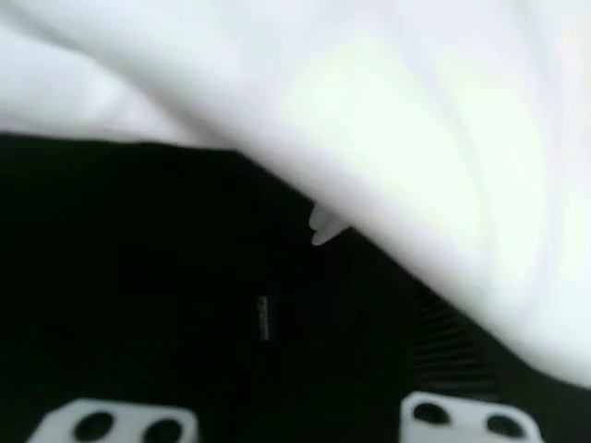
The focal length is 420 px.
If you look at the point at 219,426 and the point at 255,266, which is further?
the point at 255,266

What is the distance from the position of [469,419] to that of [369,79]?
9.7cm

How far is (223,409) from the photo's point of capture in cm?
9.2

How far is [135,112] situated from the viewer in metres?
0.135

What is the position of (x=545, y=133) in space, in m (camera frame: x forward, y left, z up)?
(0.138, -0.083, 0.027)

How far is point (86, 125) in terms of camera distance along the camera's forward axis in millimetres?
134

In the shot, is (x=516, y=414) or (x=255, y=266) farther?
(x=255, y=266)

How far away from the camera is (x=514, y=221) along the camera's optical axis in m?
0.140

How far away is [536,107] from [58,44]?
0.152 meters

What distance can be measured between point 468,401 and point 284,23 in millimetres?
112

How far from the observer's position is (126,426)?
77 mm

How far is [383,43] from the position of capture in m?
0.132

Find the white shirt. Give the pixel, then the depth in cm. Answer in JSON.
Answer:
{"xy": [388, 111], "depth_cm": 13.2}

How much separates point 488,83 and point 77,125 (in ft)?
0.432

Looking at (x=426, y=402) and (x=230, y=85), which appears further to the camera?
(x=230, y=85)

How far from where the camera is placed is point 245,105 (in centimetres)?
12.7

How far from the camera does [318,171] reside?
0.130 metres

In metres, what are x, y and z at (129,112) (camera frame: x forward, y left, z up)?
(0.134, 0.051, 0.033)
